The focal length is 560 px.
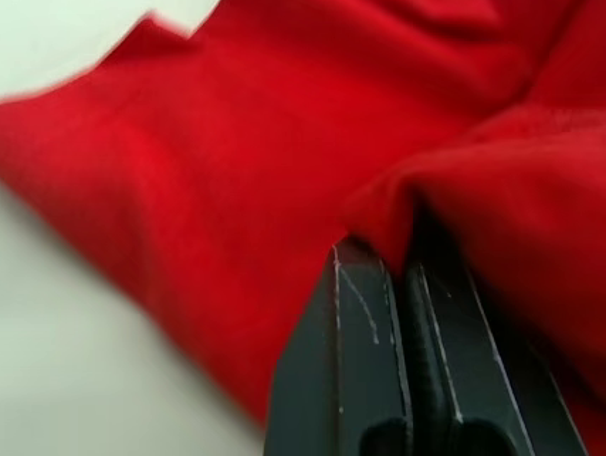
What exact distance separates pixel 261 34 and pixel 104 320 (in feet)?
0.343

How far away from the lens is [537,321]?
65 millimetres

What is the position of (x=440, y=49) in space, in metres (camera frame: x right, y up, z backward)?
(0.044, 0.057, -0.174)

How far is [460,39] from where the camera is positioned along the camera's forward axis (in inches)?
7.16

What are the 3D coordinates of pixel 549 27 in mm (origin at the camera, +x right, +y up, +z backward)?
(80, 64, -173)

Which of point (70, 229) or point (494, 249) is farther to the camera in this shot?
point (70, 229)

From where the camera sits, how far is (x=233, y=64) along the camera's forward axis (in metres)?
0.178

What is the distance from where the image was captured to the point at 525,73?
17.0 centimetres

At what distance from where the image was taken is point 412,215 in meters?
0.071

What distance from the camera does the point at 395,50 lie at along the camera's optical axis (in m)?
0.174

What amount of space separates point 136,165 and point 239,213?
3.0cm

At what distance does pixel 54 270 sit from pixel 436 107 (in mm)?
117

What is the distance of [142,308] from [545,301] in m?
0.093

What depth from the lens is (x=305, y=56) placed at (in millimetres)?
180

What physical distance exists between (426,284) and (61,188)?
0.103 metres

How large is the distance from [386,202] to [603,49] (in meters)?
0.117

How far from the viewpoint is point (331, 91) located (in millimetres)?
173

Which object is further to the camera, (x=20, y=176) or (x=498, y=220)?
(x=20, y=176)

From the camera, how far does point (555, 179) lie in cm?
6.3

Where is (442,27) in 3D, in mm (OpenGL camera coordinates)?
(47, 67, -182)

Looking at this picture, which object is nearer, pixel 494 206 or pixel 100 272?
pixel 494 206
